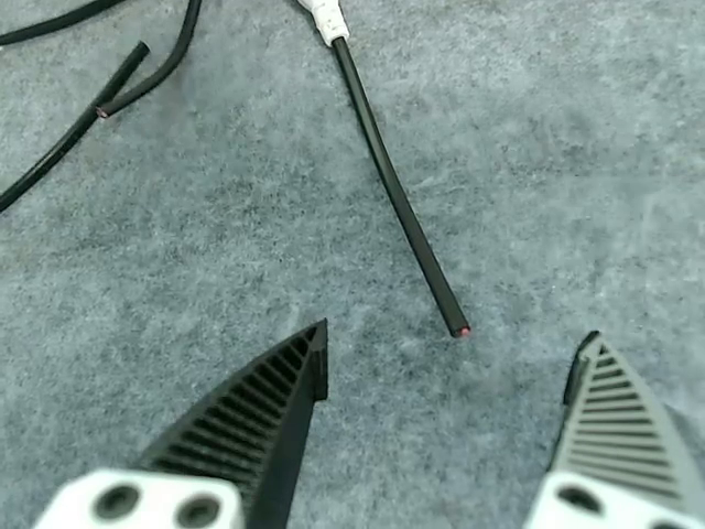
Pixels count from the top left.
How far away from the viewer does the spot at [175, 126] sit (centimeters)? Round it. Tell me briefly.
The spot at [175, 126] appears at a camera distance of 20 centimeters.
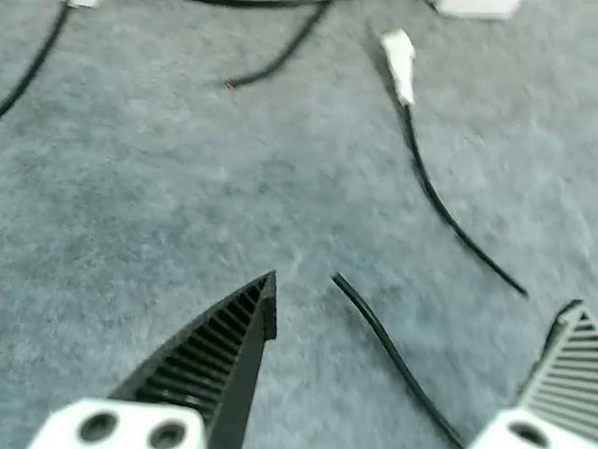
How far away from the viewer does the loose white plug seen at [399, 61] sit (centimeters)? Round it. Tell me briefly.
The loose white plug seen at [399, 61] appears at a camera distance of 24 centimeters.
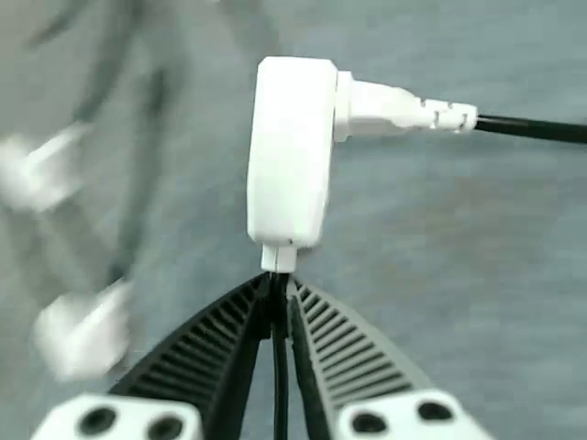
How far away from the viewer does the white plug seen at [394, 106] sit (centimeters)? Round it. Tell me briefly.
The white plug seen at [394, 106] appears at a camera distance of 11 centimeters.
